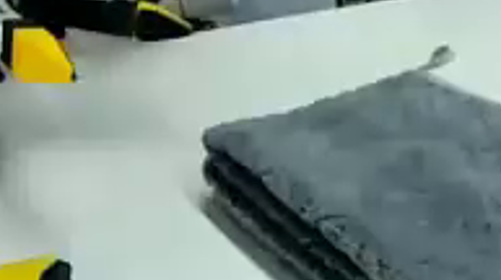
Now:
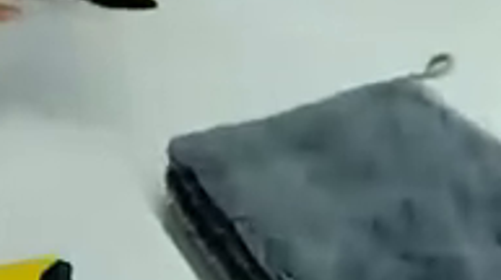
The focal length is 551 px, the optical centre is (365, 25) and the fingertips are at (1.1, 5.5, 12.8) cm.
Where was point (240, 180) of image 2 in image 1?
[264, 144]
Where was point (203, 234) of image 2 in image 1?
[237, 201]
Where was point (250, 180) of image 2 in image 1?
[274, 143]
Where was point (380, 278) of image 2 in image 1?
[395, 200]
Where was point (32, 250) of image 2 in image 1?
[39, 250]
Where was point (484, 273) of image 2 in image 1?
[491, 192]
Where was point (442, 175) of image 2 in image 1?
[449, 130]
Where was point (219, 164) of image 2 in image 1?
[245, 136]
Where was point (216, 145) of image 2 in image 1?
[243, 127]
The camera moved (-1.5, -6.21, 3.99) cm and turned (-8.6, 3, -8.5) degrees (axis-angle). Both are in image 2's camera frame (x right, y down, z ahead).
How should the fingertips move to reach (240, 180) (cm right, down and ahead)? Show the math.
In image 1: (264, 144)
Lens distortion: small
With the camera's turn undone = (264, 144) rotated by (8.6, -3, 8.5) degrees = (226, 43)
Parallax in y = 43 - 180 = -137 px
Pixels from centre = 43 - 25 = 18 px
Depth = (focal length * move down - pixels from centre * move ahead) / parallax = (551 * (-6.21) - 18 * 3.99) / (-137) = (-3421.71 - 71.82) / (-137) = -3493.53 / (-137) = 25.5 cm
Right of the camera: about -6.1 cm
Down from the camera: about 7.5 cm
Offset = (right, down, depth) - fingertips = (-6.1, 7.5, 25.5) - (1.1, 5.5, 12.8) = (-7.2, 2.0, 12.7) cm
Would the fingertips close on that exact spot? no
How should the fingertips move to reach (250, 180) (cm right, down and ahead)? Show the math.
In image 1: (274, 143)
Lens distortion: small
With the camera's turn undone = (274, 143) rotated by (8.6, -3, 8.5) degrees = (236, 43)
Parallax in y = 43 - 180 = -137 px
Pixels from centre = 43 - 25 = 18 px
Depth = (focal length * move down - pixels from centre * move ahead) / parallax = (551 * (-6.21) - 18 * 3.99) / (-137) = (-3421.71 - 71.82) / (-137) = -3493.53 / (-137) = 25.5 cm
Right of the camera: about -5.5 cm
Down from the camera: about 7.5 cm
Offset = (right, down, depth) - fingertips = (-5.5, 7.5, 25.5) - (1.1, 5.5, 12.8) = (-6.6, 2.0, 12.7) cm
Would the fingertips close on that exact spot? no
